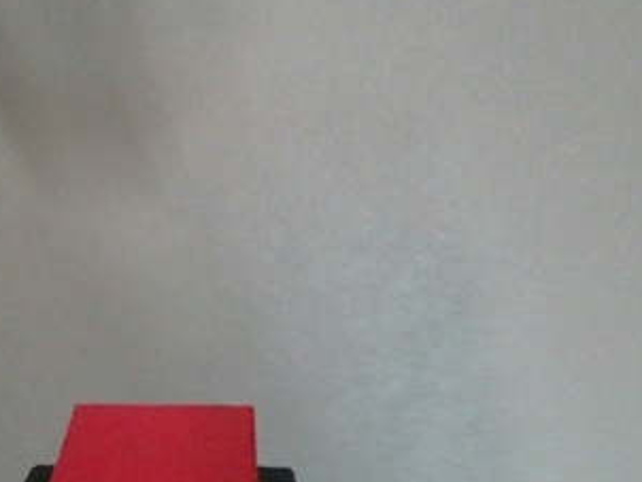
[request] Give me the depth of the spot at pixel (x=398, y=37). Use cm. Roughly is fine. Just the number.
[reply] 23
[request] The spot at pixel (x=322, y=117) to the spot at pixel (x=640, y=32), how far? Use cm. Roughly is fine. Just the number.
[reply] 9
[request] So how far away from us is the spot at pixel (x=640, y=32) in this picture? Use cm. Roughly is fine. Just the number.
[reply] 23
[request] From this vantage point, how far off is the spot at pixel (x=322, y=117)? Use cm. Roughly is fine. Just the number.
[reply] 23
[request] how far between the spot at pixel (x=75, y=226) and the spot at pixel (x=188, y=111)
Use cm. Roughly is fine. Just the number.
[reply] 5
